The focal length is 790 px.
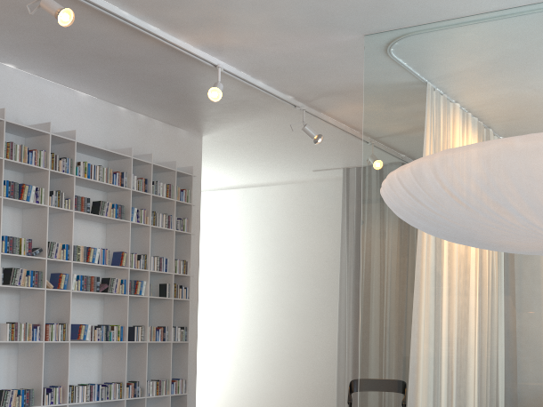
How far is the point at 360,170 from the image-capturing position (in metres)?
7.67

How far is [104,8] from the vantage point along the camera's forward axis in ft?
13.7

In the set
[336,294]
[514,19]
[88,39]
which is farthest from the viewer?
[336,294]

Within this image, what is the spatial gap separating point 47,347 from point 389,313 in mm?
2376

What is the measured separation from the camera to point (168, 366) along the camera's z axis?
5.87 meters

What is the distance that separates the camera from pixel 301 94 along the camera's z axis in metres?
5.53

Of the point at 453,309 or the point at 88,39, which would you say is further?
the point at 88,39

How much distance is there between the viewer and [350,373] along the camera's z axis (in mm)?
7372

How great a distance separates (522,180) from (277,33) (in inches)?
106

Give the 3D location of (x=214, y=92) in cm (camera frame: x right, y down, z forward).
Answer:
(-32, -63, 474)

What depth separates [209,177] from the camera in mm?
8479

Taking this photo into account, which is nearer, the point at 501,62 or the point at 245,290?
the point at 501,62

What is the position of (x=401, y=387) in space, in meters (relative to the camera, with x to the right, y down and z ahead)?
(0.67, 0.95, 3.97)

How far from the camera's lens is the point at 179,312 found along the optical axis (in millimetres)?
6146

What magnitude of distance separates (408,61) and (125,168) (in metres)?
2.36

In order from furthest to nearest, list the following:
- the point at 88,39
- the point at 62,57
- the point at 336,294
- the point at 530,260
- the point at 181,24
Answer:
the point at 336,294
the point at 62,57
the point at 88,39
the point at 181,24
the point at 530,260

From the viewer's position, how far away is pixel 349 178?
25.3 ft

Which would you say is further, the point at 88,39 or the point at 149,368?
the point at 149,368

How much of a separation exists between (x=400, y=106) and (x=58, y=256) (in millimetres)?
2364

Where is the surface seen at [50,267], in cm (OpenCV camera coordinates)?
(-144, 42, 527)

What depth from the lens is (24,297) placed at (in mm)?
5059

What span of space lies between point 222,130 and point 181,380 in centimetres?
204

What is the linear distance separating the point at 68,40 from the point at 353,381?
363cm
